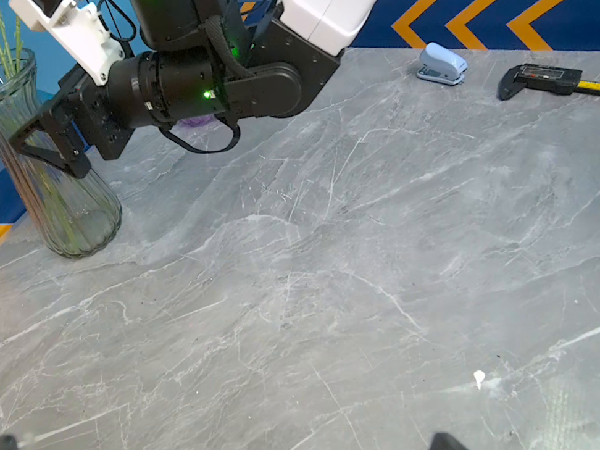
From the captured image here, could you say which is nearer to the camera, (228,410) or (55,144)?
(55,144)

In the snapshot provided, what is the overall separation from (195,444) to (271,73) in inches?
11.05

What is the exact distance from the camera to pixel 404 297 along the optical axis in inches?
15.81

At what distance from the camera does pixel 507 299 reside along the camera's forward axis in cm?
39.1

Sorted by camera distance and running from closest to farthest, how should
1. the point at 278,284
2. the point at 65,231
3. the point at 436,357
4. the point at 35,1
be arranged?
the point at 35,1, the point at 436,357, the point at 278,284, the point at 65,231

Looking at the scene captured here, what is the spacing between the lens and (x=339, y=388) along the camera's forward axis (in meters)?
0.354

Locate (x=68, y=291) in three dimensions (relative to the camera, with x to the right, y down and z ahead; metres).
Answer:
(-0.276, 0.074, 0.451)

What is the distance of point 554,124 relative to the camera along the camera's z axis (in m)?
0.525

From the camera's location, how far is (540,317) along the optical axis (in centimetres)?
37.9

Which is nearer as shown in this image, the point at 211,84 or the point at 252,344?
the point at 211,84

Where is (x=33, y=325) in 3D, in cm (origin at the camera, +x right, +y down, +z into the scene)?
(-30.4, 10.7, 42.6)

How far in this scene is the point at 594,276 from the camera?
15.63 inches

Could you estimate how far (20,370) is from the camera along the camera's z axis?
39.0 cm

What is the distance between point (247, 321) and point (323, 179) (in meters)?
0.198

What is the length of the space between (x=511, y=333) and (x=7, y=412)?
1.506 feet

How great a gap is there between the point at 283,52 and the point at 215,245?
237 mm

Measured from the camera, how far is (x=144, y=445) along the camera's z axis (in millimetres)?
334

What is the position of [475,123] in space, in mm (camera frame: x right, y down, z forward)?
(204, -116, 547)

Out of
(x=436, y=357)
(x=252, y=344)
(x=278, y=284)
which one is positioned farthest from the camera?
(x=278, y=284)

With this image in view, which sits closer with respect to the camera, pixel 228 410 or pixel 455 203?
pixel 228 410

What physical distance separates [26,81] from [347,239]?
359 mm

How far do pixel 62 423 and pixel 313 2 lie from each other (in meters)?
0.391

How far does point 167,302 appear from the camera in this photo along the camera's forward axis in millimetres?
427
